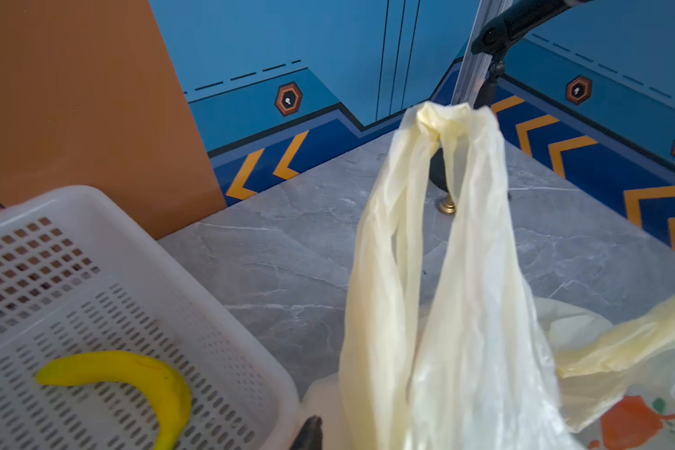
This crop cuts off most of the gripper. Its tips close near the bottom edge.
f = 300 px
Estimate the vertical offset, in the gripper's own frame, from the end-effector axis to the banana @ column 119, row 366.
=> down: 12.7 cm
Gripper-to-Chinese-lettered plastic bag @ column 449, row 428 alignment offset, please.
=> right: 2.2 cm; up: 1.1 cm
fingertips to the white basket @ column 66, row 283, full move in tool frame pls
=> left: 34.9 cm; down: 8.7 cm; forward: 23.5 cm
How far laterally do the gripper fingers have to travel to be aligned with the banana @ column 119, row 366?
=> left: 24.3 cm
